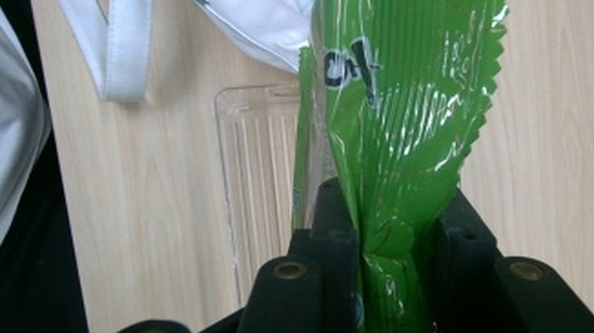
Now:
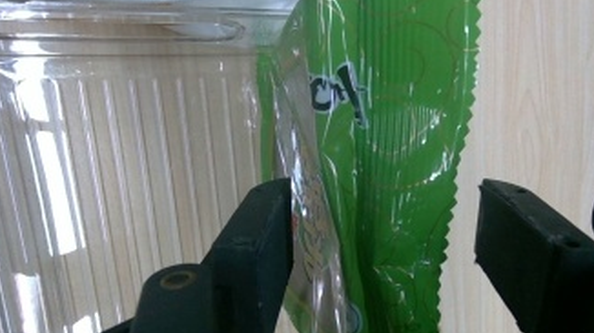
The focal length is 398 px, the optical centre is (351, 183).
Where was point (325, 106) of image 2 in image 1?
moved
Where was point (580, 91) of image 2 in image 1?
out of view
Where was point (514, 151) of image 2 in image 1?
[561, 154]
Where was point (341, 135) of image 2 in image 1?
moved
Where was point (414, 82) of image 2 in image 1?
moved
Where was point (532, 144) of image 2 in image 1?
[575, 149]
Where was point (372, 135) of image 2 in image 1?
moved
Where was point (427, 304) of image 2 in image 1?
moved
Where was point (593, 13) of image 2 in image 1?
out of view
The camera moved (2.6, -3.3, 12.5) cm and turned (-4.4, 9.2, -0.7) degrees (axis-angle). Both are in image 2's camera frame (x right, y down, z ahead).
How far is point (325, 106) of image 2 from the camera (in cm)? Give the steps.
In image 1: it moved, so can't triangulate
Depth ≈ 6.8 cm
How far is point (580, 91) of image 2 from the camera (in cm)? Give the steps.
In image 1: out of view, so can't triangulate
Depth ≈ 27.1 cm
